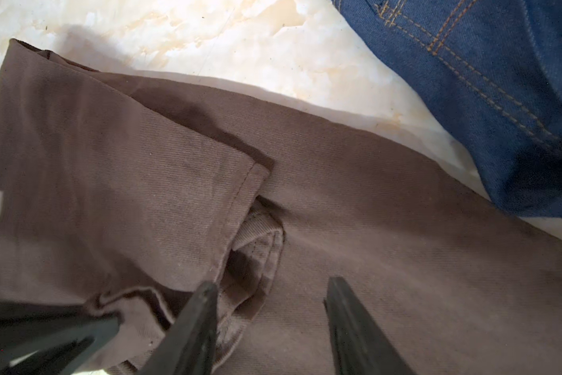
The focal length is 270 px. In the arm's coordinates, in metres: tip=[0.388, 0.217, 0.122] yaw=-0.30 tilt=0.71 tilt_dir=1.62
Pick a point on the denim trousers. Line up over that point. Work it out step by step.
Denim trousers: pixel (497, 9)
Going straight down, the gripper lands at: (308, 257)
Error right in the image ~ 0.104 m
Error up in the image ~ 0.121 m
Image right, in the arm's axes = (cos(yaw), sin(yaw)) = (cos(-0.30), sin(-0.30)) = (0.955, -0.296)
Image up, in the arm's axes = (-sin(yaw), cos(yaw)) = (0.296, 0.955)
Move = error right * image right + error up * image up = 0.104 * (0.955, -0.296) + 0.121 * (0.296, 0.955) = (0.135, 0.085) m
New position = tip + move = (0.388, 0.217) + (0.135, 0.085) = (0.523, 0.302) m
Distance to move = sqrt(0.135**2 + 0.085**2) = 0.160 m
Lined up to begin with (within 0.02 m)? 0.160 >= 0.02, so no
